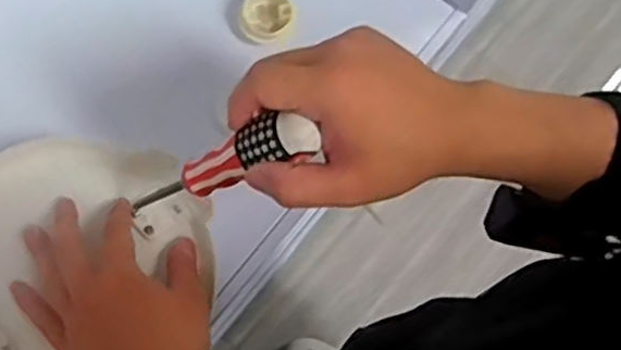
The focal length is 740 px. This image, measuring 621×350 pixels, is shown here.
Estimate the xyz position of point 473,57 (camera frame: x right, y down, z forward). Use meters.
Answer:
(0.362, -0.265, 1.706)

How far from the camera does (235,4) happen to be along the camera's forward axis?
1.991ft

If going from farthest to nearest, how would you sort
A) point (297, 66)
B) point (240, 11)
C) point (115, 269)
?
point (240, 11) > point (115, 269) > point (297, 66)

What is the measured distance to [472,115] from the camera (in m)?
0.409

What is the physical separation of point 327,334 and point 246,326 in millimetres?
163

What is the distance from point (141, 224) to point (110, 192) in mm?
35

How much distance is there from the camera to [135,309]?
460 millimetres

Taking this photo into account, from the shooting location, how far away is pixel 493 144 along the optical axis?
0.406 metres

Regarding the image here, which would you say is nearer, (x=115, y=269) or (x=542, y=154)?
(x=542, y=154)

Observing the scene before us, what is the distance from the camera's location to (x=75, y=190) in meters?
0.542

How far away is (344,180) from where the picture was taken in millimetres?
394

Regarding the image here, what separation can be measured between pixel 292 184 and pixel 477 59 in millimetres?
1391

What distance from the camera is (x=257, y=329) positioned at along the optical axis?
146.6 centimetres

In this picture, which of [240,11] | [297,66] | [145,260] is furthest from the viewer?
[240,11]

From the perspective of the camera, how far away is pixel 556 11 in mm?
1663

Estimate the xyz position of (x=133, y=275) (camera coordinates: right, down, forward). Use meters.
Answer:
(-0.116, 0.066, 0.471)

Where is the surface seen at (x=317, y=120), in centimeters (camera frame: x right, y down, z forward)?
(0.3, -2.9, 39.2)

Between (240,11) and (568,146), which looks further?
(240,11)

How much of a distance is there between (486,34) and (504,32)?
0.037 m

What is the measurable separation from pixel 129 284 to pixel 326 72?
19.5 cm

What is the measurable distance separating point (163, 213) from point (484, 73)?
1299mm

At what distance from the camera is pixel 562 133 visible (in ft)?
1.380

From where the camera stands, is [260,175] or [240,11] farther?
[240,11]
